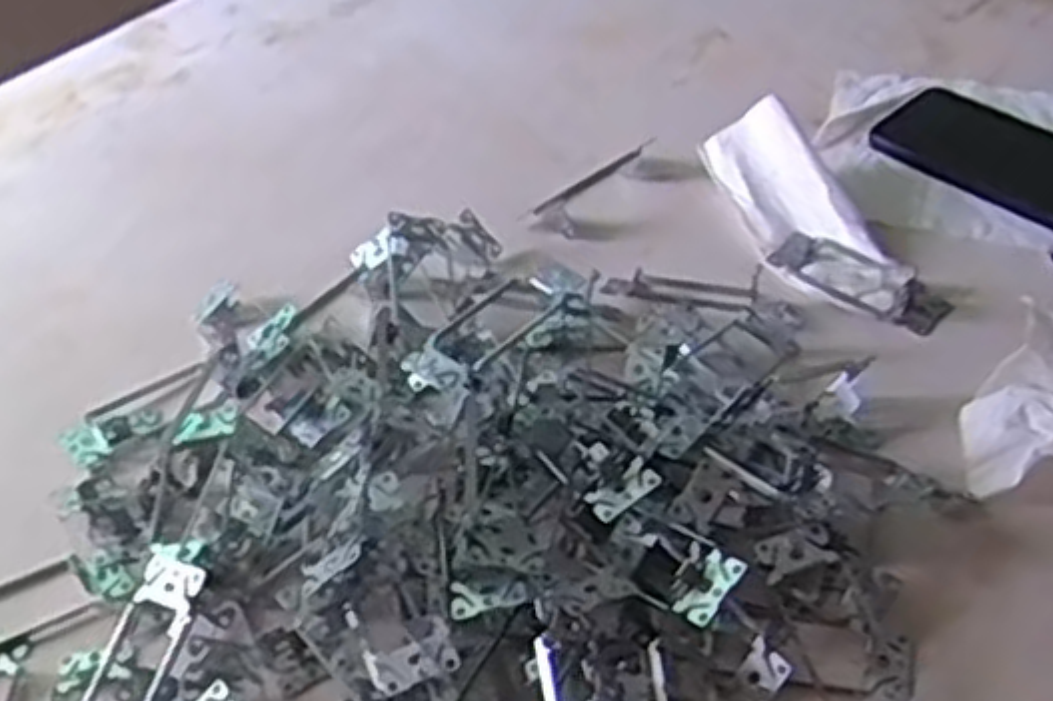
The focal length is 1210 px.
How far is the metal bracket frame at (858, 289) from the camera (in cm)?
69.7
